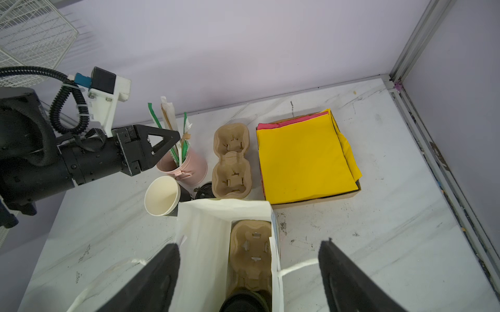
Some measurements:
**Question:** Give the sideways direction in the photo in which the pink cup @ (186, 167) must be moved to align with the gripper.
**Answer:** right

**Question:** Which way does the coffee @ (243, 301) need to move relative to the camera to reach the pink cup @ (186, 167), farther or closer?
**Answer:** farther

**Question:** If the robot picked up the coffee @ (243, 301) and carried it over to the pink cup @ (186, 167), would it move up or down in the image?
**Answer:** up

